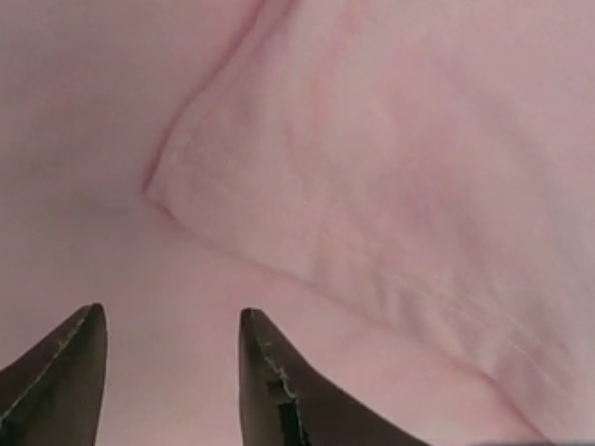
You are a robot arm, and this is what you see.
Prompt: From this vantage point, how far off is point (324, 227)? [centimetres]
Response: Approximately 20.9 cm.

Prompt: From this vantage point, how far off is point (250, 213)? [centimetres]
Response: Approximately 20.1 cm.

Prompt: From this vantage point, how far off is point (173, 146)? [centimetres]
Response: Approximately 19.0 cm.

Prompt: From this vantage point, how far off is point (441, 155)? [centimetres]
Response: Approximately 21.2 cm.

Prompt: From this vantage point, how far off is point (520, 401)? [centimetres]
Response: Approximately 24.5 cm.

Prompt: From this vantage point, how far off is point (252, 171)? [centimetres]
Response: Approximately 19.8 cm.

